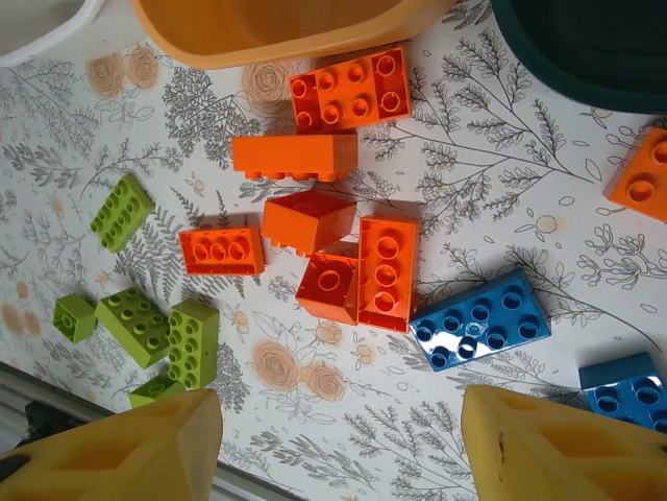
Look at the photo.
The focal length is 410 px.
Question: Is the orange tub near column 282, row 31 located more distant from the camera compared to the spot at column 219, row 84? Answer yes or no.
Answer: No

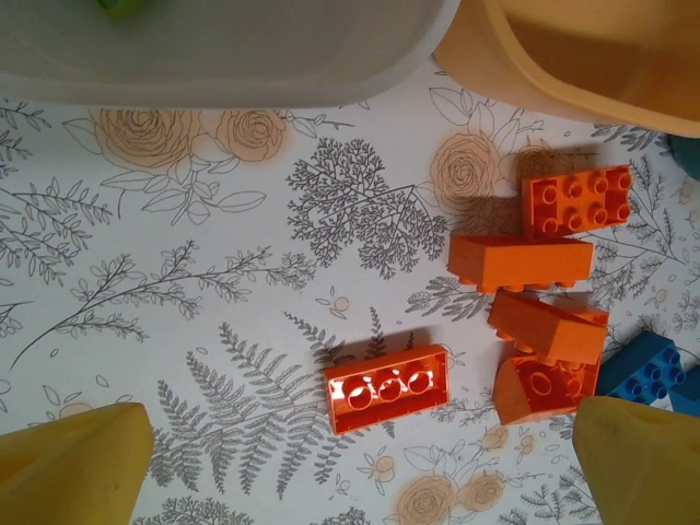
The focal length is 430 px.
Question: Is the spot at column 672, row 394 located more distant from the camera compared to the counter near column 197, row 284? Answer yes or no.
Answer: Yes

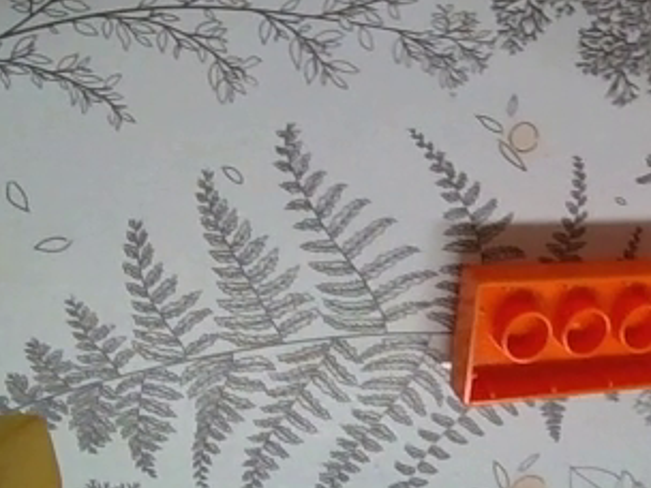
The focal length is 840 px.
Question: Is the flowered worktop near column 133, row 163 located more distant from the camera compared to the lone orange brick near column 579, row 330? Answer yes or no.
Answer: No

